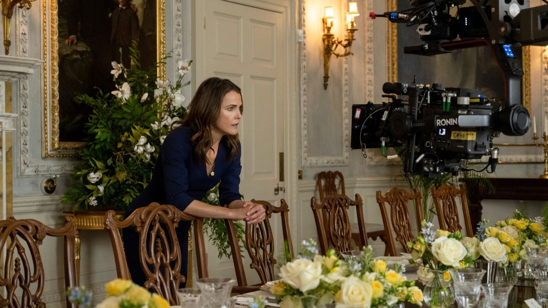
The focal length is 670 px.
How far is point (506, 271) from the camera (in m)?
2.623
